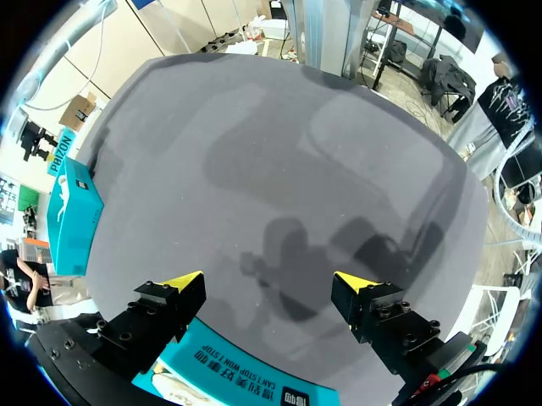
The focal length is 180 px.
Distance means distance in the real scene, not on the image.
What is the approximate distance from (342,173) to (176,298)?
0.302 meters

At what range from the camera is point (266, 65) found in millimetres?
387

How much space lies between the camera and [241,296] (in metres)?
0.274

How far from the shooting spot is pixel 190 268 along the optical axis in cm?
29.6

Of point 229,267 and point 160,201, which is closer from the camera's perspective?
point 229,267

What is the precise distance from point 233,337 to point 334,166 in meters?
0.363

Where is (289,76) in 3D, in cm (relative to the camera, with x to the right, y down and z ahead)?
(5.0, -33.0, 36.4)

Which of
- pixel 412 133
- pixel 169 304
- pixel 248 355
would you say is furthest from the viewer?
pixel 412 133

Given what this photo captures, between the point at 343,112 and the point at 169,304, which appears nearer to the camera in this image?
the point at 169,304

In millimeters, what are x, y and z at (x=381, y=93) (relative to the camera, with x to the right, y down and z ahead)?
(1043, -1058, 1175)

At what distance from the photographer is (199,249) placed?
0.301 m

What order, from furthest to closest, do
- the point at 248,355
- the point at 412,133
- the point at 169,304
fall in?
the point at 412,133, the point at 248,355, the point at 169,304

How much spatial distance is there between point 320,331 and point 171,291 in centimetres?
27.8

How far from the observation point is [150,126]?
1.315ft

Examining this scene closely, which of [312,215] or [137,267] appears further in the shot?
[137,267]

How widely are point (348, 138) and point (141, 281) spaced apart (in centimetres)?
53.9

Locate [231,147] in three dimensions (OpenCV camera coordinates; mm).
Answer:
(-75, -118, 337)

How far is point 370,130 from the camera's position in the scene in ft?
1.001

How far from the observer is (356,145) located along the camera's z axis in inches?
11.90

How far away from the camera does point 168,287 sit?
0.243ft

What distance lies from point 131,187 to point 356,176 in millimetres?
515

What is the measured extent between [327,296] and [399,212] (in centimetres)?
19.7

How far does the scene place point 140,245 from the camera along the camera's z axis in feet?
1.054
